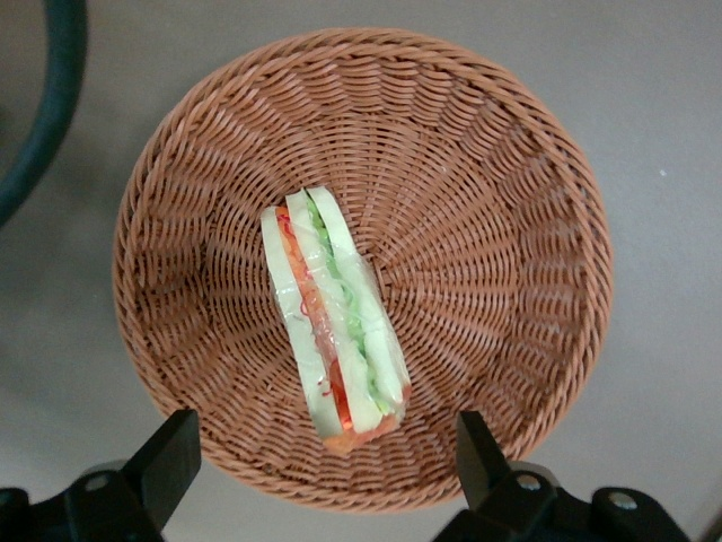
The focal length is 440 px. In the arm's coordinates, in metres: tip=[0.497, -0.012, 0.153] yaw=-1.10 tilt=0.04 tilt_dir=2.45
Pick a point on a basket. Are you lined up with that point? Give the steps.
Basket: at (486, 226)
Going straight down, the gripper lands at: (340, 375)
Gap right in the image ≈ 0.088 m
Gap up in the image ≈ 0.061 m
Image right, in the arm's axes = (cos(yaw), sin(yaw)) = (cos(-1.10), sin(-1.10)) = (0.454, -0.891)
Image up, in the arm's axes = (-sin(yaw), cos(yaw)) = (0.891, 0.454)
Move = gap right × image right + gap up × image up = 0.088 × (0.454, -0.891) + 0.061 × (0.891, 0.454) = (0.094, -0.051) m
Goal = tip + move = (0.497, -0.012) + (0.094, -0.051) = (0.591, -0.063) m
Length of the move = √(0.094² + (-0.051)²) = 0.107 m
Lined up (within 0.02 m)? 0.107 ≥ 0.02, so no
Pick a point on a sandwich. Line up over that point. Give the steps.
Sandwich: at (332, 323)
Going straight down, the gripper lands at: (340, 375)
Gap right in the image ≈ -0.006 m
Gap up in the image ≈ 0.020 m
Image right, in the arm's axes = (cos(yaw), sin(yaw)) = (cos(-1.10), sin(-1.10)) = (0.454, -0.891)
Image up, in the arm's axes = (-sin(yaw), cos(yaw)) = (0.891, 0.454)
Move = gap right × image right + gap up × image up = -0.006 × (0.454, -0.891) + 0.020 × (0.891, 0.454) = (0.015, 0.014) m
Goal = tip + move = (0.497, -0.012) + (0.015, 0.014) = (0.512, 0.002) m
Length of the move = √(0.015² + 0.014²) = 0.021 m
Lined up before the move (within 0.02 m)? 0.021 ≥ 0.02, so no
